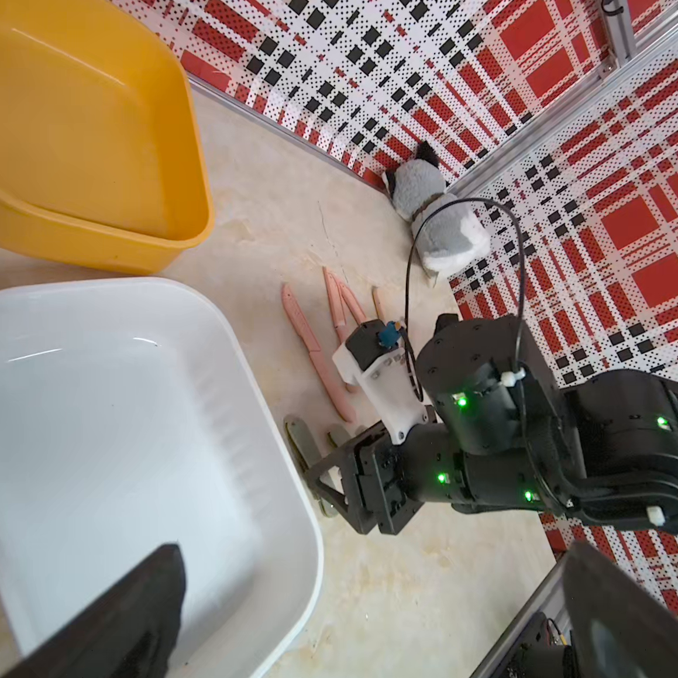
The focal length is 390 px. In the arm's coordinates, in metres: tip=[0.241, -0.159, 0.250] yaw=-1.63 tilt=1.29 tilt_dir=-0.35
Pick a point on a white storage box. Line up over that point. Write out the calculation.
White storage box: at (114, 444)
Going straight down, the gripper lands at: (76, 638)
Gap right in the picture ≈ -0.021 m (as if seen from straight overhead; perspective puts the point's pixel right of the landing spot)
Gap up in the picture ≈ 0.102 m
Picture right, in the arm's axes = (cos(yaw), sin(yaw)) = (cos(-1.63), sin(-1.63)) = (-0.059, -0.998)
Picture up, in the arm's axes = (-sin(yaw), cos(yaw)) = (0.998, -0.059)
Move = gap right · picture right + gap up · picture up = -0.021 · (-0.059, -0.998) + 0.102 · (0.998, -0.059) = (0.103, 0.015) m
New position = tip + move = (0.241, -0.159) + (0.103, 0.015) = (0.344, -0.144) m
Length of the move = √(0.103² + 0.015²) = 0.104 m
Lined up before moving (within 0.02 m)? 0.104 ≥ 0.02, so no
